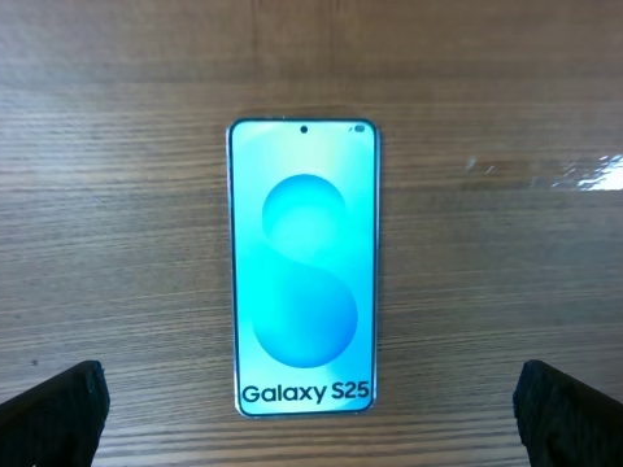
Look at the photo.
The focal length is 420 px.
delta to the phone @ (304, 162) (gripper frame) (cm): 0.5 left / 1.6 up / 12.0 forward
